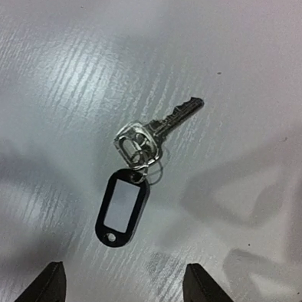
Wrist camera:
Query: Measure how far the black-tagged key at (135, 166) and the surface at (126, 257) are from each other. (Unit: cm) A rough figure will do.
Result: 6cm
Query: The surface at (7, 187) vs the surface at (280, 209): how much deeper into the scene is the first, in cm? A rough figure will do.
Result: 3cm
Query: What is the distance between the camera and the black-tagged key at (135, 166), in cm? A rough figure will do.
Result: 14cm
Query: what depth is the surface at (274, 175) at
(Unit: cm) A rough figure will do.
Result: 13cm
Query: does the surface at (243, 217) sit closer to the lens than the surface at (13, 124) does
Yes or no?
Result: yes
